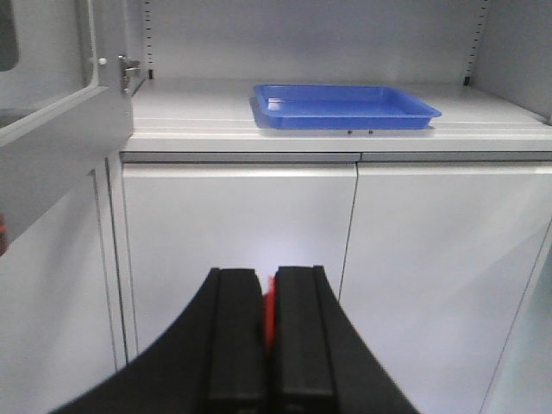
Given the spot at pixel 460,341 and the spot at pixel 356,215, the farther one from the lens is the spot at pixel 460,341.
A string stretched from the spot at pixel 421,296 to the spot at pixel 348,232 would measure 234 mm.
The spot at pixel 66,400 lies at roughly 884 mm from the camera.
